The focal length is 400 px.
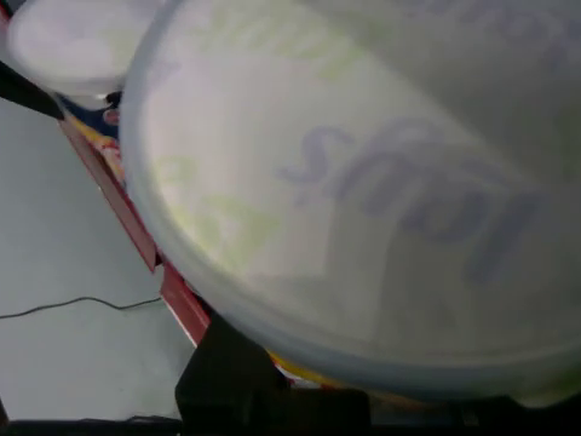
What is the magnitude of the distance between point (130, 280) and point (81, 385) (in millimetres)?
327

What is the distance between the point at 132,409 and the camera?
1162 millimetres

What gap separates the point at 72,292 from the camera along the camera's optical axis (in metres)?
1.354

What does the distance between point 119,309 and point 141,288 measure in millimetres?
89

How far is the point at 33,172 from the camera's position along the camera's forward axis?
1.596m

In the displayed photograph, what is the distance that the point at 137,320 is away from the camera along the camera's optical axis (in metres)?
1.288

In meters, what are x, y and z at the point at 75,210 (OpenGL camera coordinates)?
(-0.766, 0.028, -1.497)

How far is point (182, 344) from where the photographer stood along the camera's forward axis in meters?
1.237

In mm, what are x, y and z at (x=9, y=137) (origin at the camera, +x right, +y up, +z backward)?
(-1118, 322, -1689)

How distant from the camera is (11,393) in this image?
1.228 m

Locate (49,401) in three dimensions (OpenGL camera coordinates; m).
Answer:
(-0.693, -0.530, -1.210)

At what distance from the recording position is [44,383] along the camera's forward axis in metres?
1.234

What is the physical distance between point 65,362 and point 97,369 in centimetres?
10.4

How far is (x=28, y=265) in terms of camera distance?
1414 millimetres

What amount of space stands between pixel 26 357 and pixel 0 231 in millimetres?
483

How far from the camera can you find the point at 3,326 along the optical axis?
1322mm
